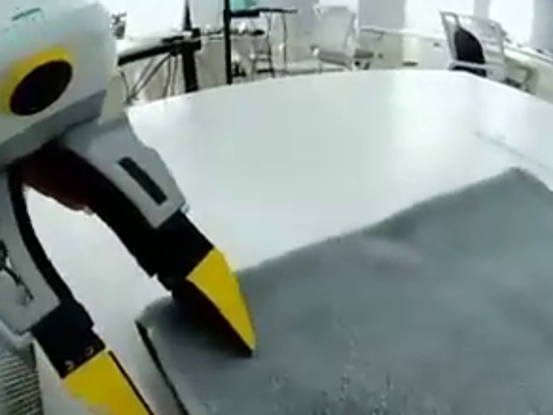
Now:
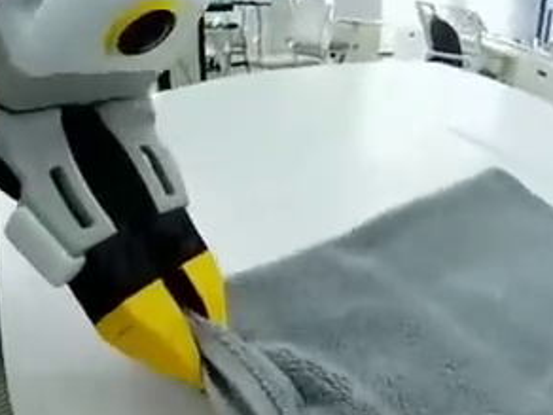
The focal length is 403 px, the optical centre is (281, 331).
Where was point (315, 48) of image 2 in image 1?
[340, 56]
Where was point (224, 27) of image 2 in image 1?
[250, 33]
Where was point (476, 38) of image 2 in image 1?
[499, 49]
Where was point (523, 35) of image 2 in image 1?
[546, 45]
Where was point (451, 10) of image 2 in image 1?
[475, 20]
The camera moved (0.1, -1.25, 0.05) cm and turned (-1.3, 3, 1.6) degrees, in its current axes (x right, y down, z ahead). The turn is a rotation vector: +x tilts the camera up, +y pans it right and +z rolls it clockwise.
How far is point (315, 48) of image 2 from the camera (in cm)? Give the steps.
In image 1: (340, 56)
Lens distortion: too large to triangulate
Estimated depth ≈ 263.4 cm
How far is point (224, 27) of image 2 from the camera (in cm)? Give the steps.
In image 1: (250, 33)
Lens distortion: too large to triangulate
Estimated depth ≈ 187.1 cm
